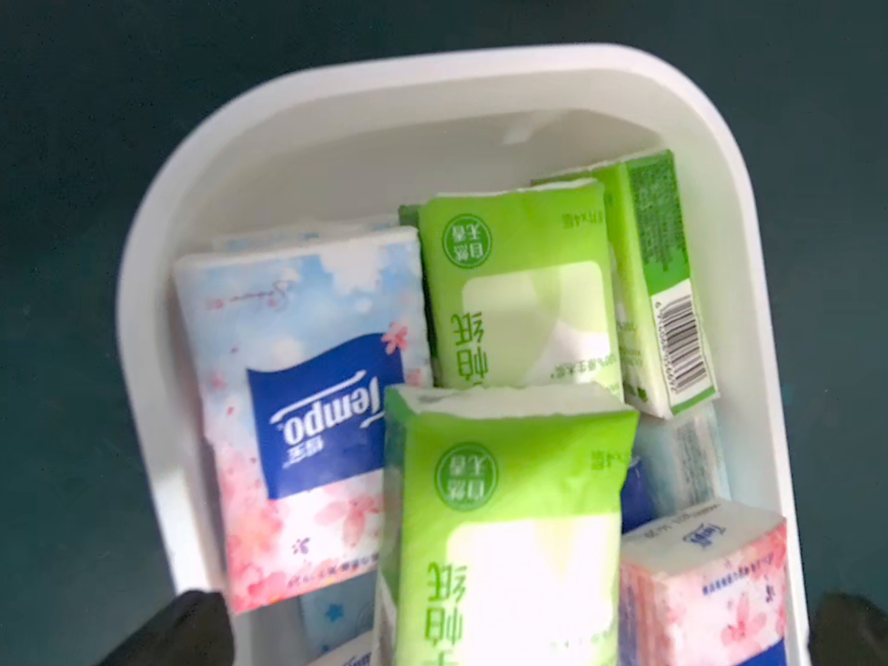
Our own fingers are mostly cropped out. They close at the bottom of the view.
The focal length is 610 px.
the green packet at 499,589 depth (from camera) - 121 millimetres
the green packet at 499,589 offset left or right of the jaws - 5 millimetres left
